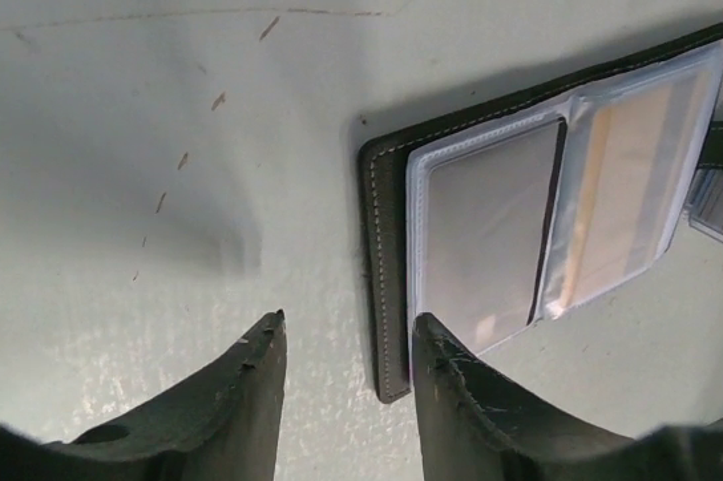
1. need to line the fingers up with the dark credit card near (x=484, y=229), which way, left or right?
For the dark credit card near (x=484, y=229), it's right.
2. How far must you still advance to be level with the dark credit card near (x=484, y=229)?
1.6 in or so.
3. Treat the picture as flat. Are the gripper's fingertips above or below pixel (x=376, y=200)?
The gripper's fingertips appear below pixel (x=376, y=200) in the picture.
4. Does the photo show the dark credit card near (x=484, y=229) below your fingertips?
No.
